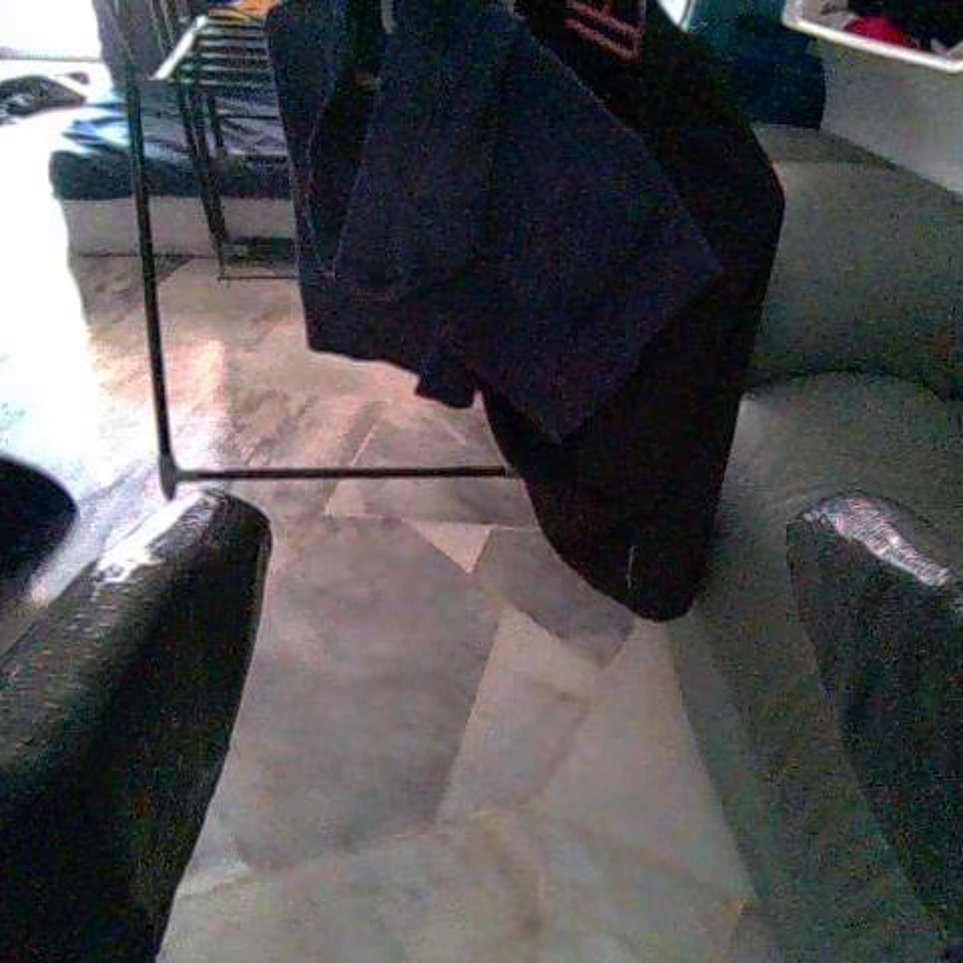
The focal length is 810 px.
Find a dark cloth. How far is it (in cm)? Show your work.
Position in the image: (498, 241)
Endpoints: (270, 52), (627, 379)
Size in the image = sqrt((627 - 270)^2 + (379 - 52)^2) = 484 px
True size: about 35.9 cm
Depth = focal length * true size / size in the image = 810 * 35.9 / 484 = 60.1 cm
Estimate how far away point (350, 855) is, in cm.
78.5
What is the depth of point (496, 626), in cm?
100.5
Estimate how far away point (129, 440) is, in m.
1.240
